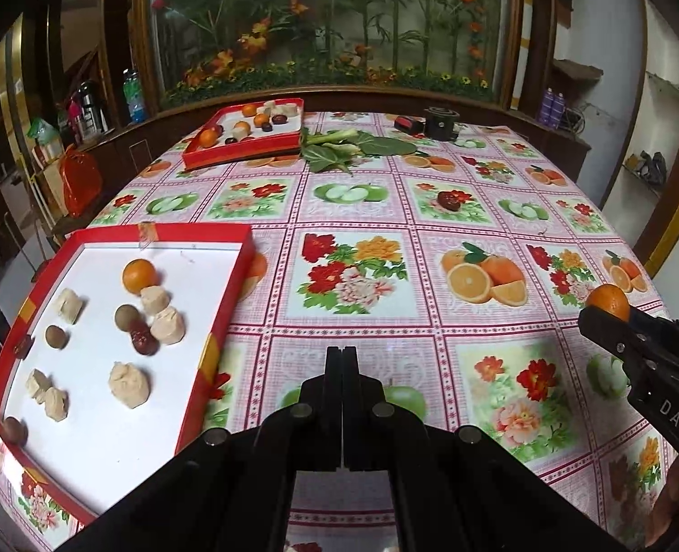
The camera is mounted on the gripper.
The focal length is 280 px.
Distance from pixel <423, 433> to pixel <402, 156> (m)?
about 0.418 metres

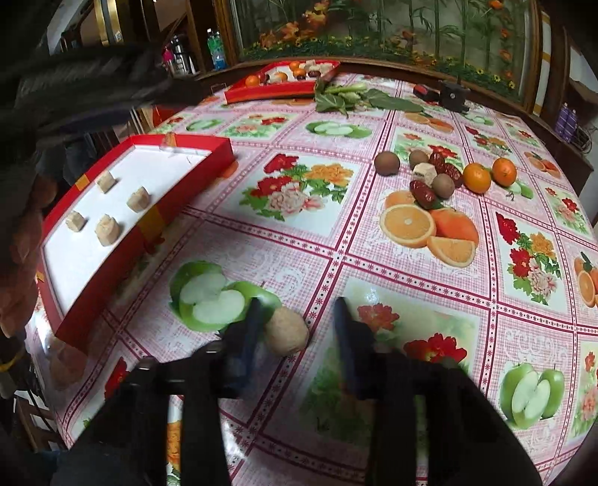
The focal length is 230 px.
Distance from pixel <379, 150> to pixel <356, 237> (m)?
about 0.131 metres

